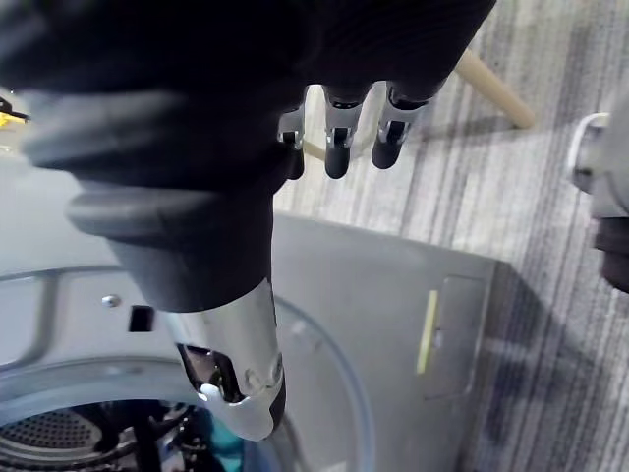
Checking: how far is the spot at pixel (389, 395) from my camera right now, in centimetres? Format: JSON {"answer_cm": 37.4}
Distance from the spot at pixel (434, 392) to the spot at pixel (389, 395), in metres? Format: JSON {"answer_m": 0.096}
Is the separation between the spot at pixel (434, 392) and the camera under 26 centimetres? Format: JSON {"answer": false}
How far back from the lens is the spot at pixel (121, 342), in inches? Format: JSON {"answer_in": 8.4}
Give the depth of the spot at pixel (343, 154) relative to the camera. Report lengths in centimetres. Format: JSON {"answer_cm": 18.1}
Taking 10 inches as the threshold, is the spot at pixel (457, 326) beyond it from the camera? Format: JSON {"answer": true}
